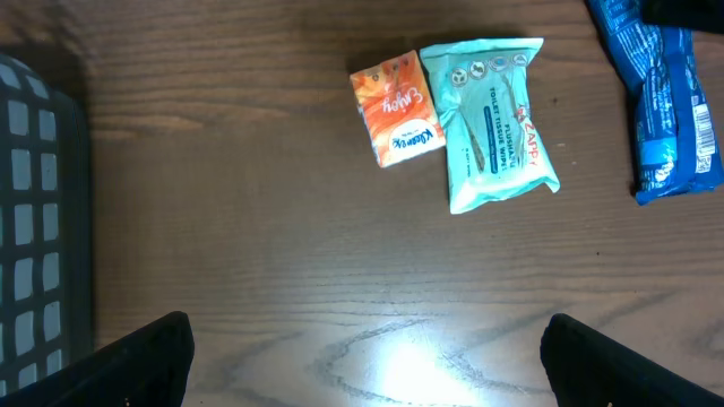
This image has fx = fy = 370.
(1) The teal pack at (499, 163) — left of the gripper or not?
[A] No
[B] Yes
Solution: [A] No
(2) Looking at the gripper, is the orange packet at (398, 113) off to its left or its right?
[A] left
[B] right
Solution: [B] right
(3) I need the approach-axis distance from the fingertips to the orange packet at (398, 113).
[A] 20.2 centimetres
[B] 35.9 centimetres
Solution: [A] 20.2 centimetres
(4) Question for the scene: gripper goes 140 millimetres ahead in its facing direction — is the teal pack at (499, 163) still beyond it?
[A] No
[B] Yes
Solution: [B] Yes
